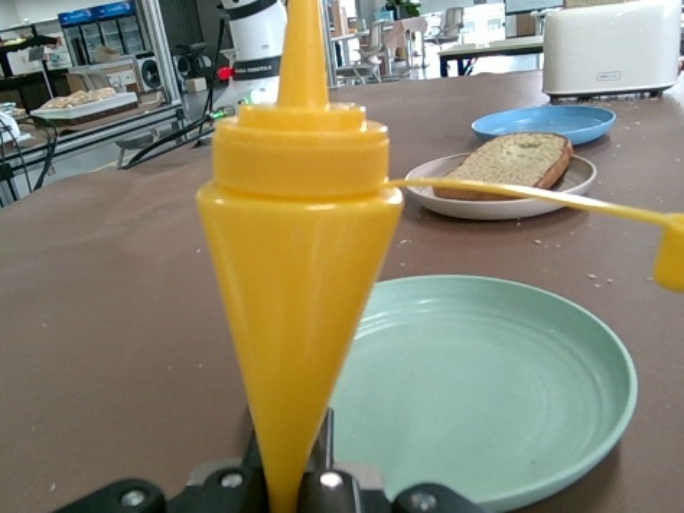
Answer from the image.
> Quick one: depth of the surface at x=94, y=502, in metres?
0.111 m
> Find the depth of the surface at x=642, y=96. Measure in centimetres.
100.9 cm
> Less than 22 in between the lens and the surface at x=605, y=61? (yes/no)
no
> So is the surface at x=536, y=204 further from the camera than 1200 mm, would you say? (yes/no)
no
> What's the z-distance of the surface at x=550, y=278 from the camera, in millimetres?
427 mm
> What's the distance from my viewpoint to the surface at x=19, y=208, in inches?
32.0 in
